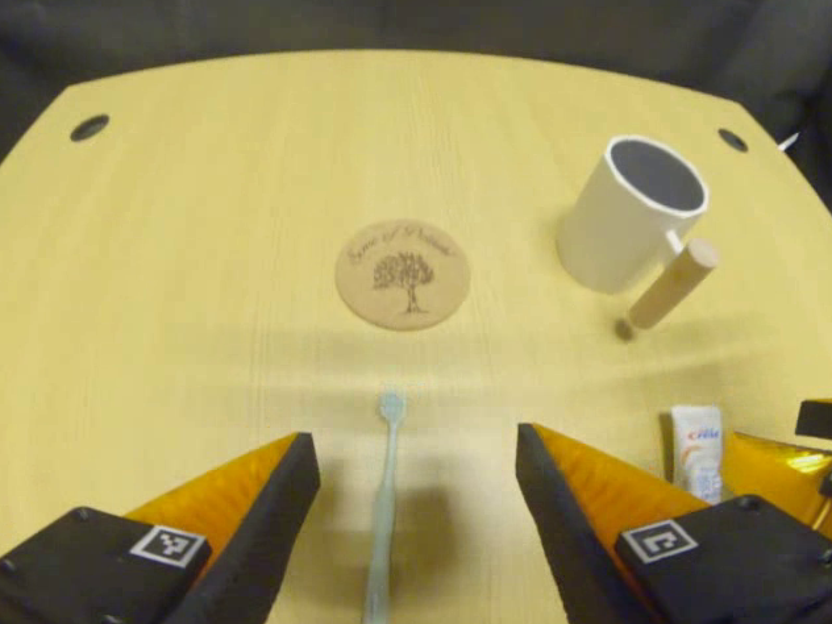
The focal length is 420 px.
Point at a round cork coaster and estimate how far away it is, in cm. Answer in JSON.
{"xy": [402, 266], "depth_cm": 31.9}
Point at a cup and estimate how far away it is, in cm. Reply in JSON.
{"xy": [643, 200], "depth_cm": 23.3}
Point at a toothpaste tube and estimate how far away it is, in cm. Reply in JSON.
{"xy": [695, 417], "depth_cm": 22.2}
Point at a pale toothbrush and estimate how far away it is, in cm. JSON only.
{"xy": [391, 404], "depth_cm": 25.0}
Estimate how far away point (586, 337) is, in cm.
29.1
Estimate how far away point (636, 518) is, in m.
0.079
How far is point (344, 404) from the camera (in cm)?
24.8
